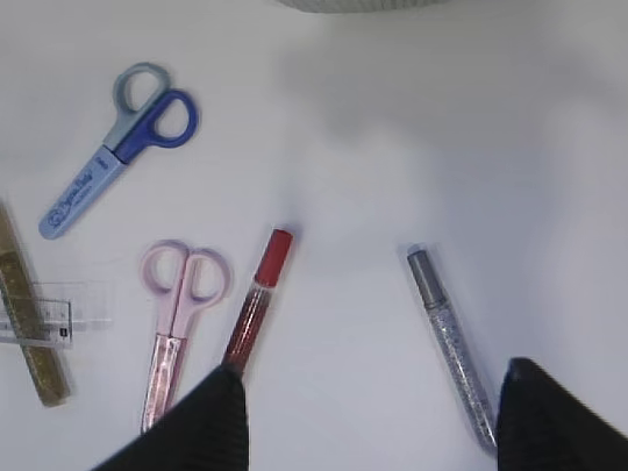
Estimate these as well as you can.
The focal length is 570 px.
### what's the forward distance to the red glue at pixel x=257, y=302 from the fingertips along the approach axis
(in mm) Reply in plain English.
Measured along the approach axis, the fingertips are short of the red glue at pixel x=257, y=302 by 195 millimetres.

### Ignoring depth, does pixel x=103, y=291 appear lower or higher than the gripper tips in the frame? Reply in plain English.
In the frame, pixel x=103, y=291 appears higher than the gripper tips.

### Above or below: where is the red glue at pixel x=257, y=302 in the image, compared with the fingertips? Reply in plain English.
The red glue at pixel x=257, y=302 appears above the fingertips in the image.

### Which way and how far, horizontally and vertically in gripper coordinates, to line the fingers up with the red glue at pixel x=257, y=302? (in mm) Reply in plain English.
The alignment correction needed for the red glue at pixel x=257, y=302 in the tool frame is 62 millimetres left and 89 millimetres down.

